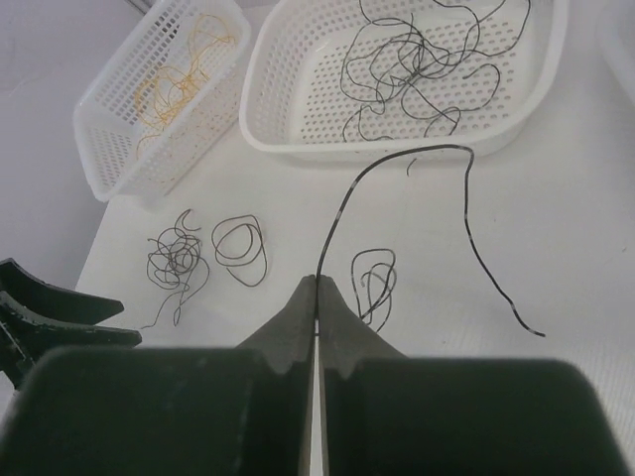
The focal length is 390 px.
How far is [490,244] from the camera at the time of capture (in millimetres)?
394

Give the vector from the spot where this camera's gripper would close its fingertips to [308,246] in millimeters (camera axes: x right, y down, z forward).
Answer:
(-12, -13, 353)

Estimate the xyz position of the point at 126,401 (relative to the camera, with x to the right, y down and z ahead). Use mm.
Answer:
(-16, 13, 32)

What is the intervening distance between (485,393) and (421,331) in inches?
15.50

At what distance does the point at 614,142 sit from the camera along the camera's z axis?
36.2 centimetres

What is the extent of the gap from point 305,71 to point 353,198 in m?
0.222

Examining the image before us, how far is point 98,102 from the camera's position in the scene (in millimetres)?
707

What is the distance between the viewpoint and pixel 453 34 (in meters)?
0.469

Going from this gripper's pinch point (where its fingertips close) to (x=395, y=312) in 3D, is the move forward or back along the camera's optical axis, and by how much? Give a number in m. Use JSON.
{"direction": "forward", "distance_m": 0.275}

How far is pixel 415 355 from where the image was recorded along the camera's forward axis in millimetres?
402

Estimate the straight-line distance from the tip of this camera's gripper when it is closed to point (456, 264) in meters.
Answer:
0.295

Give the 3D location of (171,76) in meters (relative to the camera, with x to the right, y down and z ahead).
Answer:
(-0.279, -0.314, 0.726)

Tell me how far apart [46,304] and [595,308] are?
0.531m

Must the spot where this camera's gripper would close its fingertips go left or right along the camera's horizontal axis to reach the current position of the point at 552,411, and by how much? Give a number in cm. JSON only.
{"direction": "right", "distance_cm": 2.0}

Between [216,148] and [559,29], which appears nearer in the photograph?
[559,29]

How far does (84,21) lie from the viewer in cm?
71.4

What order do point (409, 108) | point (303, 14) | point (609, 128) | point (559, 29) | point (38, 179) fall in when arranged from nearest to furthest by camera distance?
point (559, 29) < point (609, 128) < point (409, 108) < point (303, 14) < point (38, 179)

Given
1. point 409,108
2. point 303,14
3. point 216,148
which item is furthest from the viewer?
point 216,148

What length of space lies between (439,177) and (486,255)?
0.104 meters

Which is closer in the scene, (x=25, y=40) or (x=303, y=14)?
(x=303, y=14)

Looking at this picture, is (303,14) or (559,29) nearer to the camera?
(559,29)

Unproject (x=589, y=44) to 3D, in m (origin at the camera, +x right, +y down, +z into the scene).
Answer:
(0.278, -0.204, 0.394)

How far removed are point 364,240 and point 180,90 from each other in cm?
49.1

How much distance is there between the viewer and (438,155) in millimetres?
434

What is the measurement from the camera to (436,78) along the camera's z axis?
1.522 ft

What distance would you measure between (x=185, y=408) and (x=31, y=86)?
85.7 centimetres

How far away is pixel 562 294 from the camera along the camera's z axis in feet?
1.157
